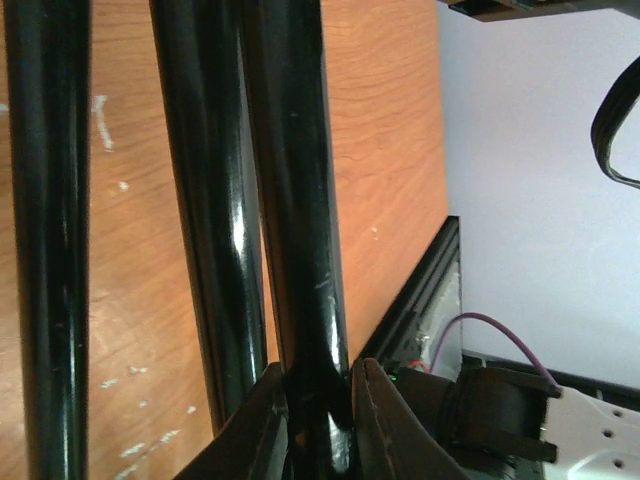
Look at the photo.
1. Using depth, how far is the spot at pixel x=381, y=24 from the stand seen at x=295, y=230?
approximately 0.323 metres
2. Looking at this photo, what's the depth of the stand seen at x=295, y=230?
approximately 0.064 metres
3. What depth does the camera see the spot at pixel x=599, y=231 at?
approximately 0.505 metres
